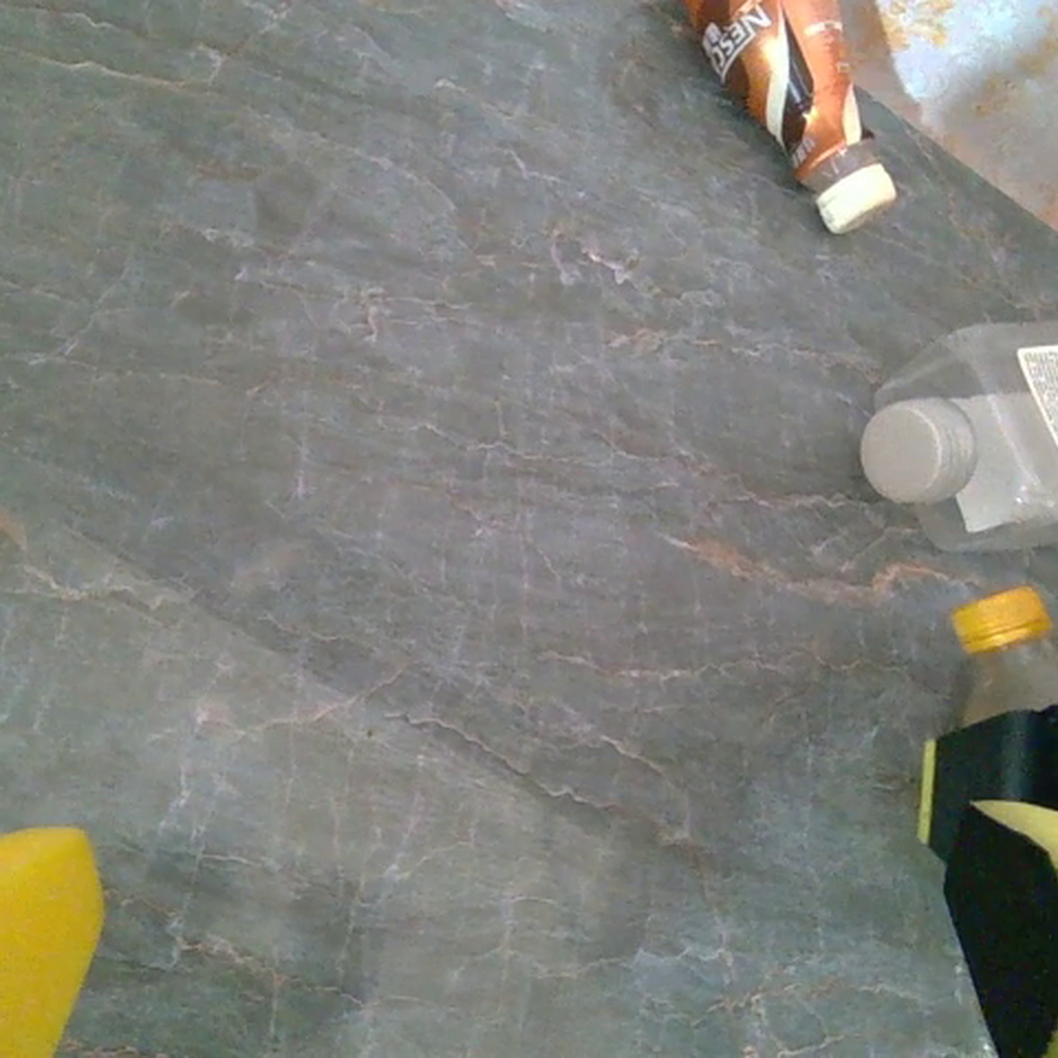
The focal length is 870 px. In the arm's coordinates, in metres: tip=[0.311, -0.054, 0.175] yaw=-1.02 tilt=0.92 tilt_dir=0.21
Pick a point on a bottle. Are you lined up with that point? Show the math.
Bottle: at (1021, 435)
Where the gripper would land if it went straight down: (290, 876)
Gap right in the picture ≈ 0.250 m
Gap up in the picture ≈ 0.153 m
Picture right, in the arm's axes = (cos(yaw), sin(yaw)) = (cos(-1.02), sin(-1.02)) = (0.523, -0.852)
Picture up, in the arm's axes = (-sin(yaw), cos(yaw)) = (0.852, 0.523)
Move = gap right × picture right + gap up × picture up = 0.250 × (0.523, -0.852) + 0.153 × (0.852, 0.523) = (0.261, -0.133) m
Target = tip + move = (0.311, -0.054) + (0.261, -0.133) = (0.572, -0.187) m
Length of the move = √(0.261² + (-0.133)²) = 0.293 m
Lined up (within 0.02 m)? 0.293 ≥ 0.02, so no
